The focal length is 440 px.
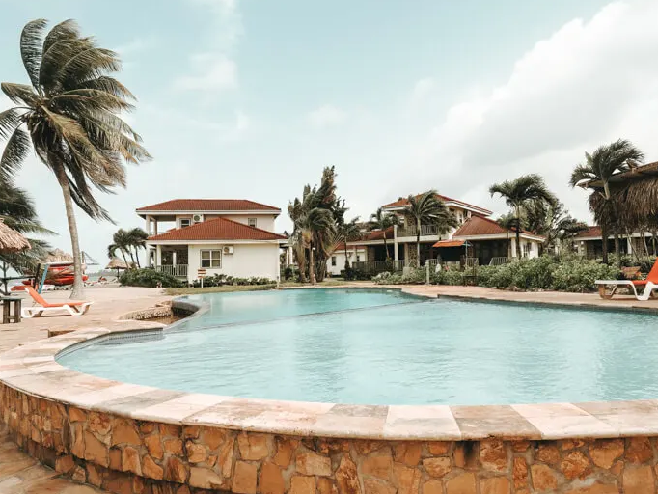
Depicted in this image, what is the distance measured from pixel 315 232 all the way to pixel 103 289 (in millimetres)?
12807

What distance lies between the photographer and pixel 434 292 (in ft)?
55.1

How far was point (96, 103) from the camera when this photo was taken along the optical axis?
54.3 feet

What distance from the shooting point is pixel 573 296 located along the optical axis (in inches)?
508

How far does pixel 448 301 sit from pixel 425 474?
13.0 m

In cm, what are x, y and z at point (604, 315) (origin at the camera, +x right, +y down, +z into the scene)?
(619, 155, 975)

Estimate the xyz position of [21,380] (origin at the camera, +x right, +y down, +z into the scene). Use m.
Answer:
(-2.31, 1.00, 3.36)

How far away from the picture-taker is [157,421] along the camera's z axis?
240cm

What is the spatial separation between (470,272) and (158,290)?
1524cm

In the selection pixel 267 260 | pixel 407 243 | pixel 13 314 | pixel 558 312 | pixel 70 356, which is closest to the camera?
pixel 70 356

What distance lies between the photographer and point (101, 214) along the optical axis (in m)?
18.4

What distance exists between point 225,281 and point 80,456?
24717mm

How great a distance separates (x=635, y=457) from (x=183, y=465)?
7.43 ft

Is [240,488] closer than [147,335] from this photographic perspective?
Yes

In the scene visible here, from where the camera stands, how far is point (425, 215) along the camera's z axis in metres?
28.8

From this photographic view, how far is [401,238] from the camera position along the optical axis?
34.0 m

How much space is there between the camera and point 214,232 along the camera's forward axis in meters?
28.8

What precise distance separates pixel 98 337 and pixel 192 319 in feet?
13.1

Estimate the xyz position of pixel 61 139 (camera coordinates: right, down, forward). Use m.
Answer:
(-9.55, -3.84, 16.02)

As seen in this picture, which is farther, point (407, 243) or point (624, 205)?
point (407, 243)

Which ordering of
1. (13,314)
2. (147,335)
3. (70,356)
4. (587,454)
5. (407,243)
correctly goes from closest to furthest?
(587,454) < (70,356) < (147,335) < (13,314) < (407,243)

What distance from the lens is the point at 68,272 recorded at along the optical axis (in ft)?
96.3
